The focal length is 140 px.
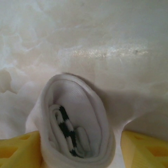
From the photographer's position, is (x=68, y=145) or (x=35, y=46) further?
(x=35, y=46)

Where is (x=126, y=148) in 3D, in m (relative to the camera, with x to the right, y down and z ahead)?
(0.026, 0.039, 0.084)

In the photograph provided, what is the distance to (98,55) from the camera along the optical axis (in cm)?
8.6

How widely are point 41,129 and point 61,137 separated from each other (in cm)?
1.3

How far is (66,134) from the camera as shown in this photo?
9.1 cm

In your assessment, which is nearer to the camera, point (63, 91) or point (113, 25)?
point (113, 25)

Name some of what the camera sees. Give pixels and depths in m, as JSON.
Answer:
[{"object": "white sock", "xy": [85, 104], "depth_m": 0.095}]

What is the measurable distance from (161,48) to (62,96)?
69mm

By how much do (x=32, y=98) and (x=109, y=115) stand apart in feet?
0.256

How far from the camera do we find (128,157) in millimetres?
81

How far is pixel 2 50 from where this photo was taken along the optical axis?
5.37 inches

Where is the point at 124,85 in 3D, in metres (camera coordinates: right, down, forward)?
(0.024, 0.001, 0.083)

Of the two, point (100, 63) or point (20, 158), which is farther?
point (100, 63)

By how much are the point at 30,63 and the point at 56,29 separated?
4.2 cm

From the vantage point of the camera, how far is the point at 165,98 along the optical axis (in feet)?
0.243

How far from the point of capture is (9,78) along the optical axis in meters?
0.143

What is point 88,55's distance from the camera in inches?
3.54

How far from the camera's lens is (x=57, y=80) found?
0.329ft
